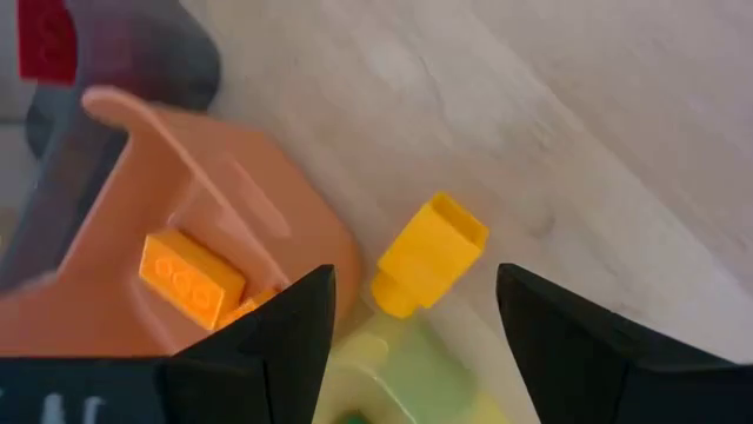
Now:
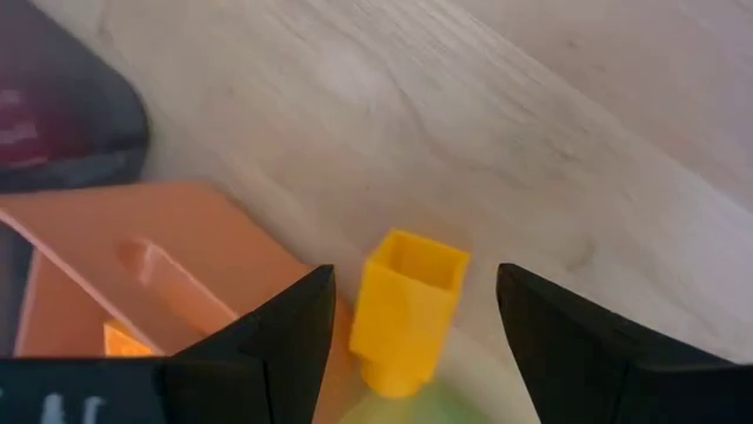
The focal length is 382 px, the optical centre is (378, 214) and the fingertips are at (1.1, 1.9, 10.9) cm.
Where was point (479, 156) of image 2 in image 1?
[480, 137]
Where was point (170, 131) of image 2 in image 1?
[235, 83]
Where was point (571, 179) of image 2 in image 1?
[543, 164]
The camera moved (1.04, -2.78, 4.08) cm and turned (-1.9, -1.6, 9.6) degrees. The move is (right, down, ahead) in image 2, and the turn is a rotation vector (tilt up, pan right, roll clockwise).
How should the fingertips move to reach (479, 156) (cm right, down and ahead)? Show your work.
Match in image 1: (480, 137)
Lens distortion: small
Corrected for the turn = (480, 137) rotated by (1.9, 1.6, -9.6) degrees = (477, 106)
Disparity in y = 106 - 156 = -50 px
Pixels from centre = 106 - 214 = -108 px
Depth = (focal length * move down - pixels from centre * move ahead) / disparity = (382 * (-2.78) - (-108) * 4.08) / (-50) = (-1061.96 - (-440.64)) / (-50) = -621.32 / (-50) = 12.4 cm
Right of the camera = (x - centre x) * depth / focal length = (479 - 378) * 12.4 / 382 = 3.3 cm
Down from the camera = (y - centre y) * depth / focal length = (156 - 214) * 12.4 / 382 = -1.9 cm
From the fingertips = (right, down, depth) - fingertips = (3.3, -1.9, 12.4) - (1.1, 1.9, 10.9) = (2.2, -3.8, 1.5) cm
Between the fingers? no
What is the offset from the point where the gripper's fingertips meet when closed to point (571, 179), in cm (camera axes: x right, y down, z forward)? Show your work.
Match in image 1: (543, 164)
Lens distortion: small
Corrected for the turn = (543, 164) rotated by (1.9, 1.6, -9.6) degrees = (545, 122)
Disparity in y = 122 - 179 = -57 px
Pixels from centre = 122 - 214 = -92 px
Depth = (focal length * move down - pixels from centre * move ahead) / disparity = (382 * (-2.78) - (-92) * 4.08) / (-57) = (-1061.96 - (-375.36)) / (-57) = -686.6 / (-57) = 12.0 cm
Right of the camera = (x - centre x) * depth / focal length = (571 - 378) * 12.0 / 382 = 6.1 cm
Down from the camera = (y - centre y) * depth / focal length = (179 - 214) * 12.0 / 382 = -1.1 cm
From the fingertips = (right, down, depth) - fingertips = (6.1, -1.1, 12.0) - (1.1, 1.9, 10.9) = (5.0, -3.0, 1.1) cm
Between the fingers? no
